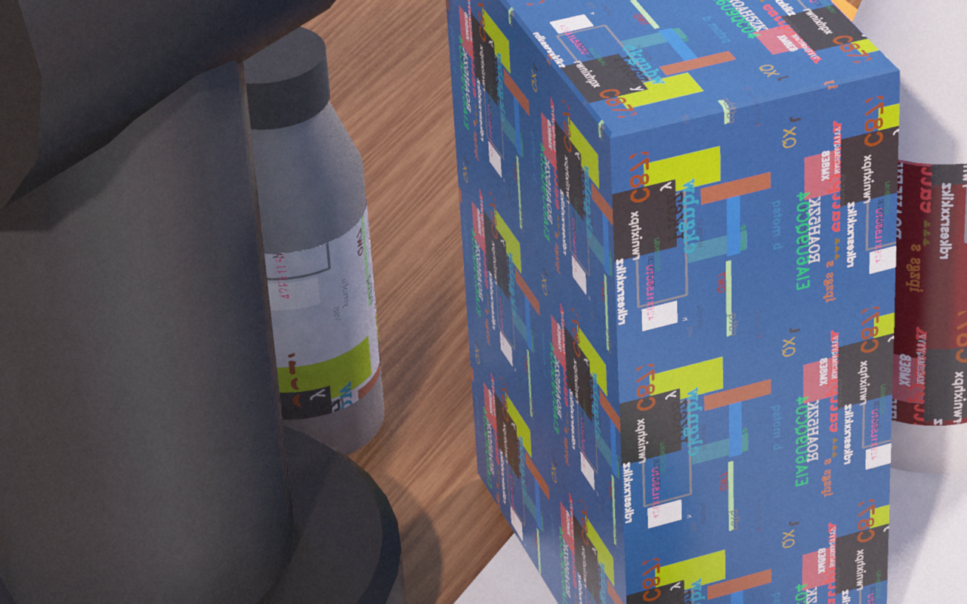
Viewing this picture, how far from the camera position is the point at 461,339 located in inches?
33.56

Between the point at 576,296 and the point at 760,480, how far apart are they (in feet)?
0.196

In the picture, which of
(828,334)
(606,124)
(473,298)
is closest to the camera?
(606,124)

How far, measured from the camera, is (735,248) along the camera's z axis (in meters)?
0.656

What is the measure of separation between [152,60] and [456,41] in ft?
0.427

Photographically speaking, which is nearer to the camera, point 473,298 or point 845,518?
point 845,518

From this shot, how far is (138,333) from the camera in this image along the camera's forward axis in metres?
0.653

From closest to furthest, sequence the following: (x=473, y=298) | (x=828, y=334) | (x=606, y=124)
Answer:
(x=606, y=124) < (x=828, y=334) < (x=473, y=298)

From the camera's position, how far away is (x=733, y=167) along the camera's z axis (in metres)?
0.645

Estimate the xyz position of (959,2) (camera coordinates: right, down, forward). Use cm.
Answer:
(11.1, -7.0, 72.5)

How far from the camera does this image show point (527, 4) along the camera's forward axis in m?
0.678

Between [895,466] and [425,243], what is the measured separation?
0.168m

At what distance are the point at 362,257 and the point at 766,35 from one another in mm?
163

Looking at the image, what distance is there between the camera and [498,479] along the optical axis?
0.781 meters

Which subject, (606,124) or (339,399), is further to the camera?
(339,399)

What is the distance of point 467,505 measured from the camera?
79.1 cm

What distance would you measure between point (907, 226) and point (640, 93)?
131mm

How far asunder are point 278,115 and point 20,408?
4.84 inches

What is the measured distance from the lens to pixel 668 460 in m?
0.680

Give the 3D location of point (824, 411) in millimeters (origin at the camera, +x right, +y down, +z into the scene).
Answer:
(75, 24, 689)

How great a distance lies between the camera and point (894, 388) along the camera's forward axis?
0.779 metres

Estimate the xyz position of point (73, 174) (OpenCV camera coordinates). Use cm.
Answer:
(-8.3, -2.6, 62.9)
